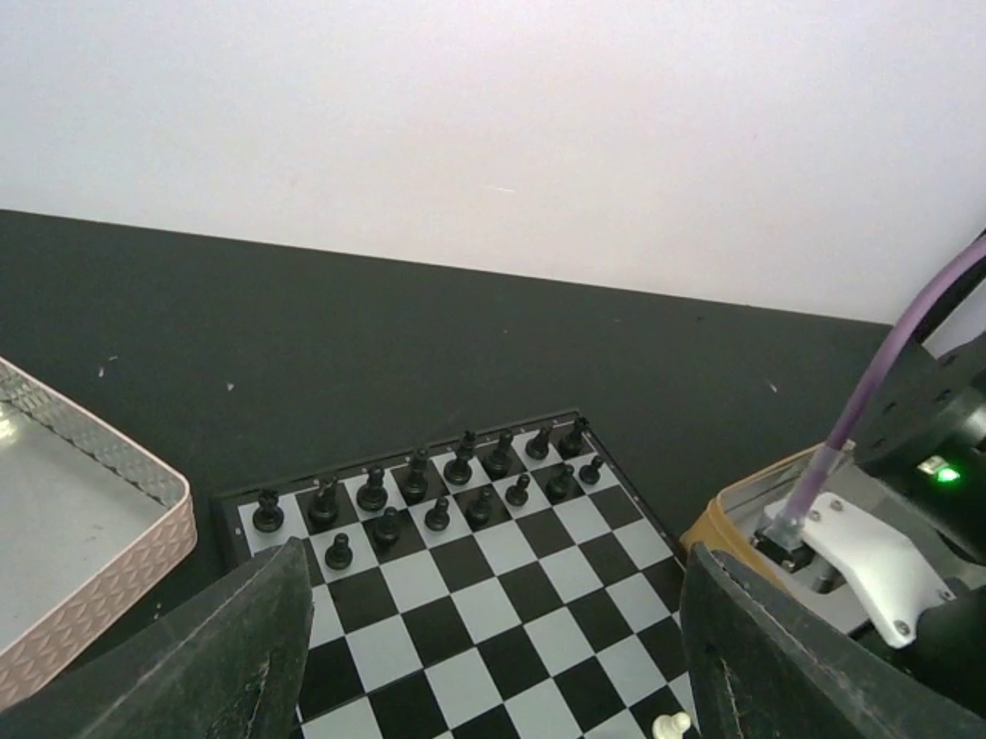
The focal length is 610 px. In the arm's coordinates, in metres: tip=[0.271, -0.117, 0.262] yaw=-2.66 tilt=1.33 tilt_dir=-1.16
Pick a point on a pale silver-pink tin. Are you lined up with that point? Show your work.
Pale silver-pink tin: at (77, 524)
Spot straight below the gripper: below the image
Gap right in the image ≈ -0.176 m
Gap up in the image ≈ 0.147 m
Image right, in the arm's axes = (cos(yaw), sin(yaw)) = (cos(-2.66), sin(-2.66)) = (-0.886, -0.463)
Image up, in the arm's axes = (-sin(yaw), cos(yaw)) = (0.463, -0.886)
Move = gap right * image right + gap up * image up = -0.176 * (-0.886, -0.463) + 0.147 * (0.463, -0.886) = (0.224, -0.049) m
New position = tip + move = (0.271, -0.117) + (0.224, -0.049) = (0.495, -0.166) m
Length of the move = sqrt(0.224^2 + (-0.049)^2) = 0.229 m
Lined up (within 0.02 m)? 0.229 >= 0.02, so no
